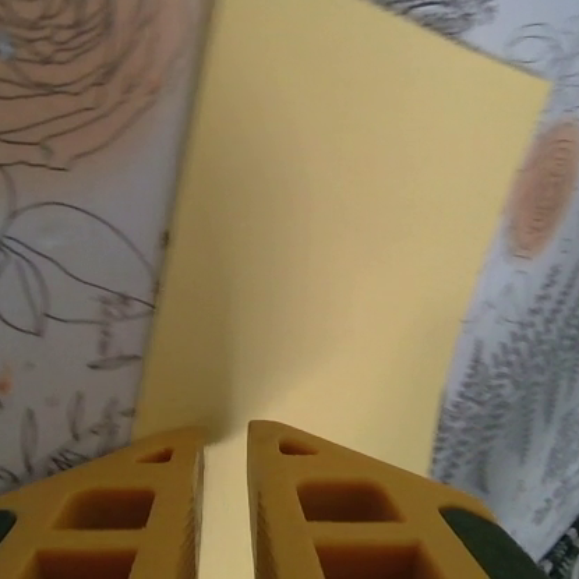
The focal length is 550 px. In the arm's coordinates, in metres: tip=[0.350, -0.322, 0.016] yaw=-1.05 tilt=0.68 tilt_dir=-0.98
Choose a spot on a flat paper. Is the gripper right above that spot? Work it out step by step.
Flat paper: at (332, 204)
Spot straight below the gripper: (215, 441)
Error right in the image ~ 0.025 m
Error up in the image ~ 0.038 m
Image right, in the arm's axes = (cos(yaw), sin(yaw)) = (cos(-1.05), sin(-1.05)) = (0.498, -0.867)
Image up, in the arm's axes = (-sin(yaw), cos(yaw)) = (0.867, 0.498)
Move = error right * image right + error up * image up = 0.025 * (0.498, -0.867) + 0.038 * (0.867, 0.498) = (0.045, -0.003) m
Goal = tip + move = (0.350, -0.322) + (0.045, -0.003) = (0.395, -0.325) m
Distance to move = sqrt(0.045**2 + (-0.003)**2) = 0.045 m
Lined up (within 0.02 m)? 0.045 >= 0.02, so no
